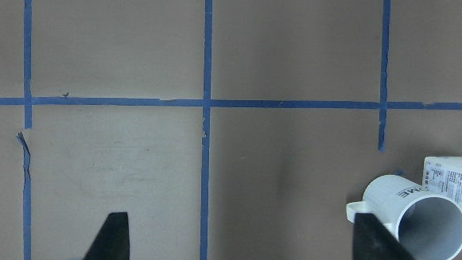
Should the TCP slide left or right to align with the cup? Format: JSON
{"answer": "right"}
Along the gripper's pointing direction, how far is the fingertip plane from the cup? Measure in centimetres. Format: JSON
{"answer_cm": 30.5}
